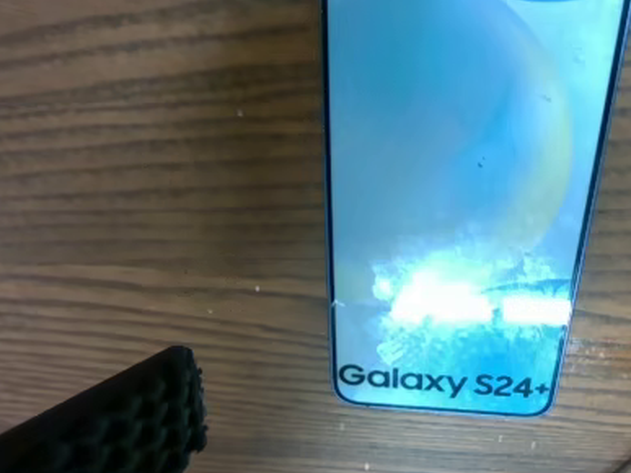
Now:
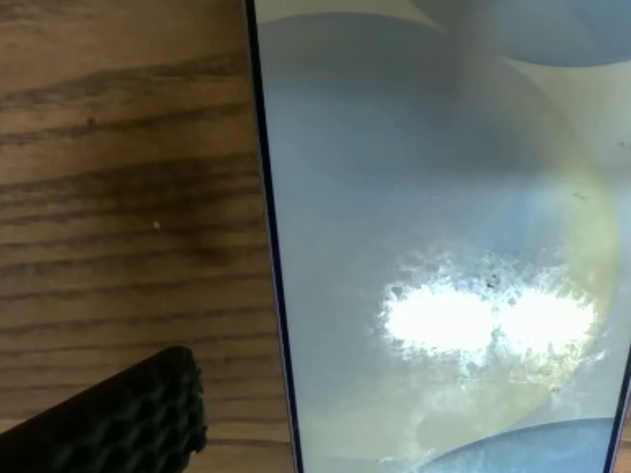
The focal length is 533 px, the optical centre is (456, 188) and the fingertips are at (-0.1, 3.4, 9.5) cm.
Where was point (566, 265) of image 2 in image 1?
[537, 152]
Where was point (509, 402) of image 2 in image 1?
[492, 263]
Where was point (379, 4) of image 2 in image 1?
out of view
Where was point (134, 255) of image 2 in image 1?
[222, 136]
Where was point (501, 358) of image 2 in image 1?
[488, 226]
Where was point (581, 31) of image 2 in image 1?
out of view
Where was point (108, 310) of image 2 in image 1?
[198, 180]
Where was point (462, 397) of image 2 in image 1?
[458, 257]
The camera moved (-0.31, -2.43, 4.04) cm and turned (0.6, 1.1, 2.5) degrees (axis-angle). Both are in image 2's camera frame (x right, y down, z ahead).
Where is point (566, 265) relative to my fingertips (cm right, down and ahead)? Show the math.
In image 1: (537, 152)
Lens distortion: small
Without the rotation = (537, 152) rotated by (-0.6, -1.1, -2.5) degrees = (525, 154)
Shift in y = 154 − 265 = -111 px
Pixels from centre = 154 − 188 = -34 px
Depth = (focal length × move down − pixels from centre × move ahead) / shift = (533 × (-2.43) − (-34) × 4.04) / (-111) = (-1295.19 − (-137.36)) / (-111) = -1157.83 / (-111) = 10.4 cm
Right of the camera = (x − centre x) × depth / focal length = (566 − 456) × 10.4 / 533 = 2.1 cm
Down from the camera = (y − centre y) × depth / focal length = (265 − 188) × 10.4 / 533 = 1.5 cm
From the fingertips = (right, down, depth) − fingertips = (2.1, 1.5, 10.4) − (-0.1, 3.4, 9.5) = (2.2, -1.9, 0.9) cm
Would closing now pinch that exact spot? no
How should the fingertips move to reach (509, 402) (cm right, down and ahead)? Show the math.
In image 1: (492, 263)
Lens distortion: small
Without the rotation = (492, 263) rotated by (-0.6, -1.1, -2.5) degrees = (485, 267)
Shift in y = 267 − 402 = -135 px
Pixels from centre = 267 − 188 = 79 px
Depth = (focal length × move down − pixels from centre × move ahead) / shift = (533 × (-2.43) − 79 × 4.04) / (-135) = (-1295.19 − 319.16) / (-135) = -1614.35 / (-135) = 12.0 cm
Right of the camera = (x − centre x) × depth / focal length = (509 − 456) × 12.0 / 533 = 1.2 cm
Down from the camera = (y − centre y) × depth / focal length = (402 − 188) × 12.0 / 533 = 4.8 cm
From the fingertips = (right, down, depth) − fingertips = (1.2, 4.8, 12.0) − (-0.1, 3.4, 9.5) = (1.3, 1.4, 2.5) cm
Would closing now pinch that exact spot? no
